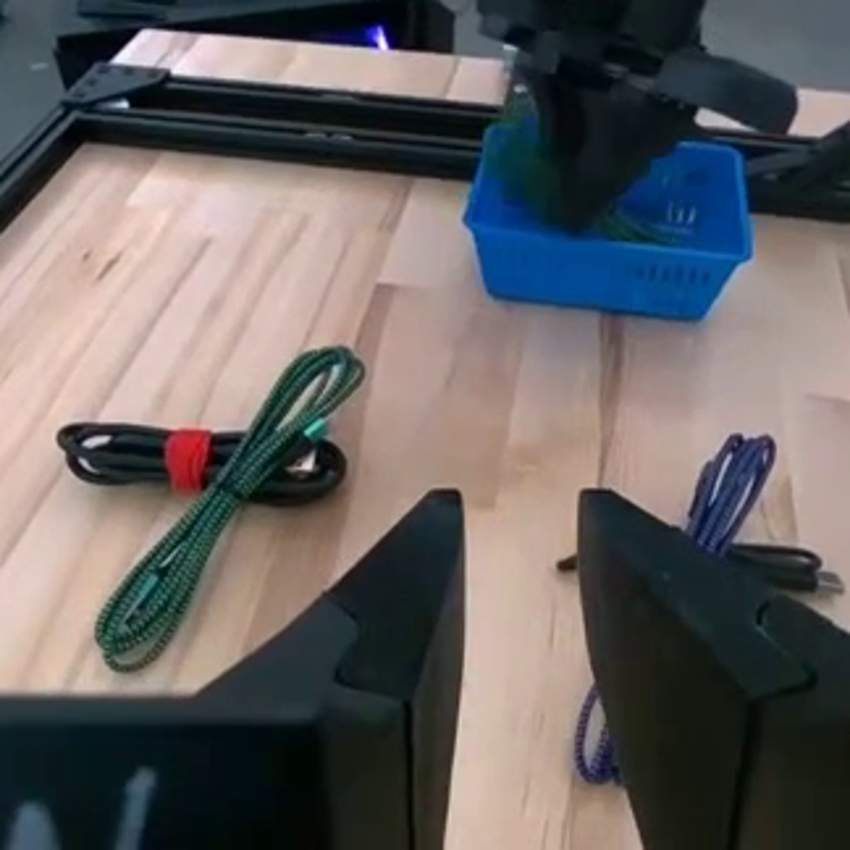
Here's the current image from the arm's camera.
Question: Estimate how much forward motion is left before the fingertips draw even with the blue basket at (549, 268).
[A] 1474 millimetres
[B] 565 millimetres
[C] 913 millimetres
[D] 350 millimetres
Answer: D

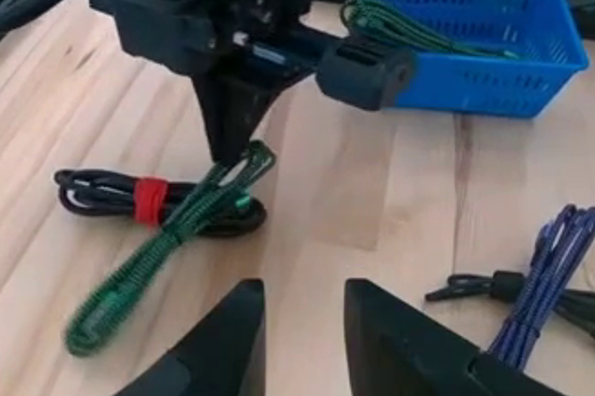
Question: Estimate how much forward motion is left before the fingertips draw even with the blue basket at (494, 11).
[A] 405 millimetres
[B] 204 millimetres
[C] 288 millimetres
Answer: A

